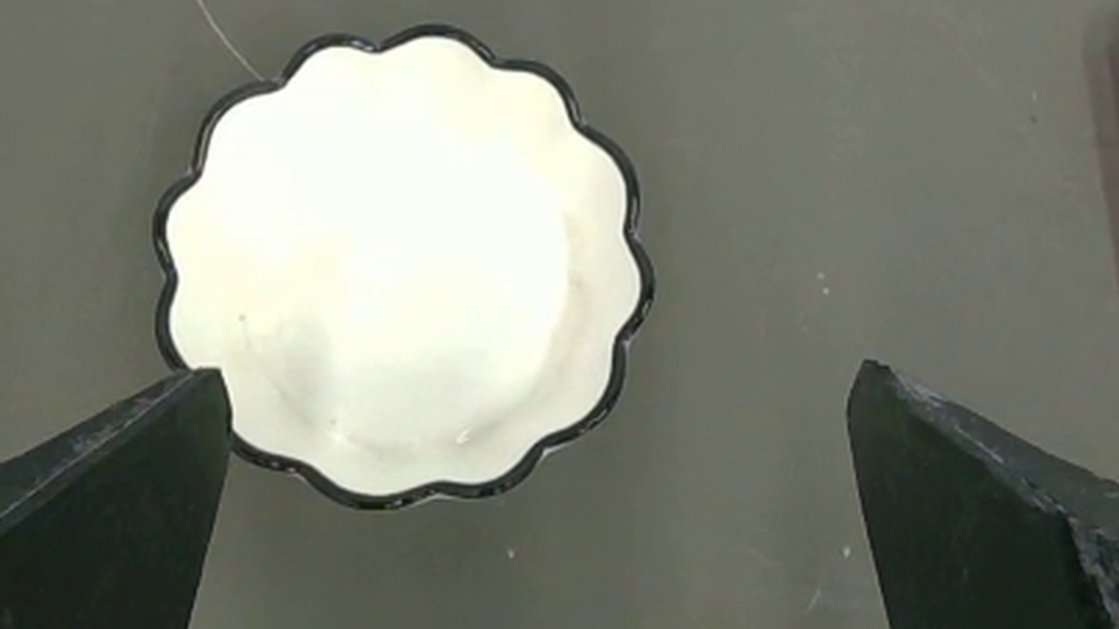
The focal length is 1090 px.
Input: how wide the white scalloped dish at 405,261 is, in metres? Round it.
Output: Around 0.13 metres across.
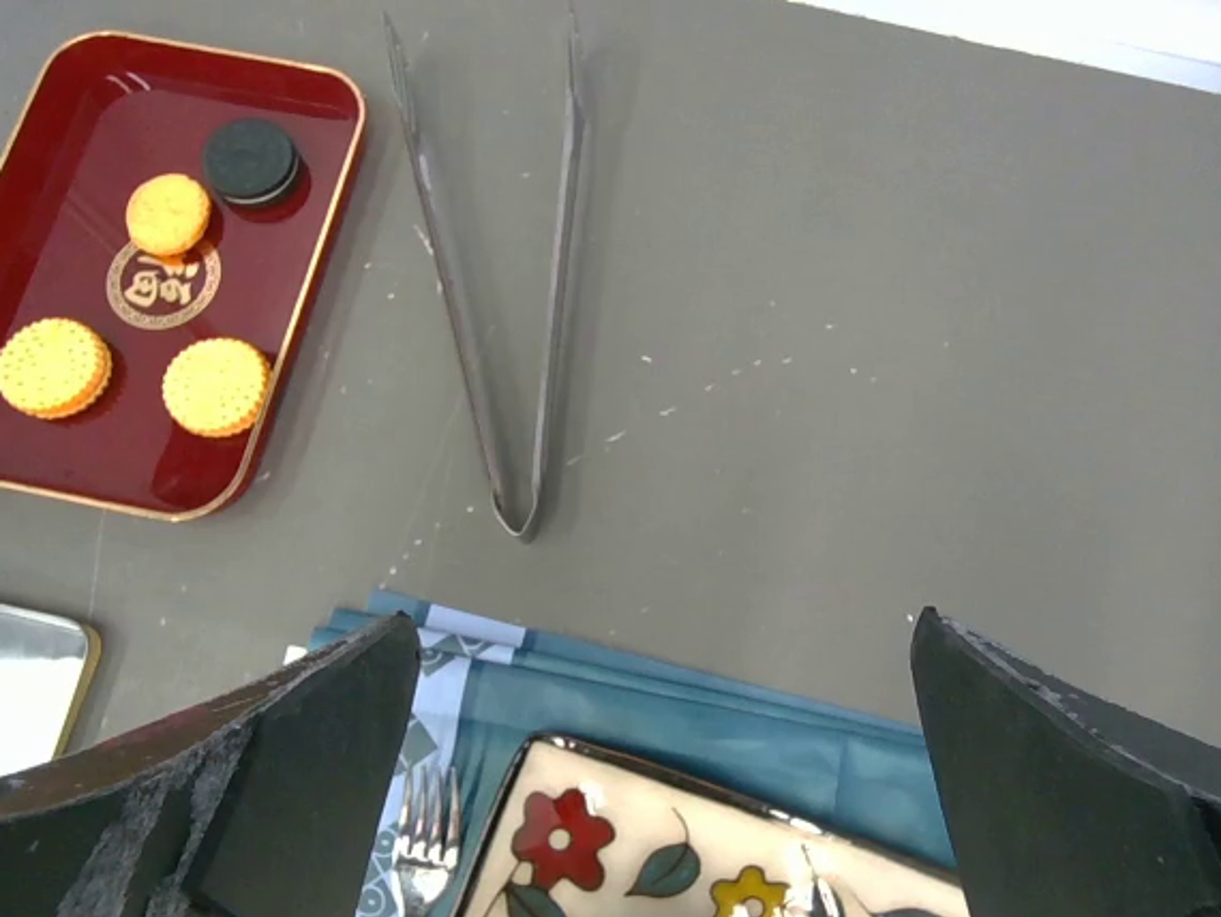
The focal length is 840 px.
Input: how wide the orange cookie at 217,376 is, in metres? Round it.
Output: Around 0.05 metres across.
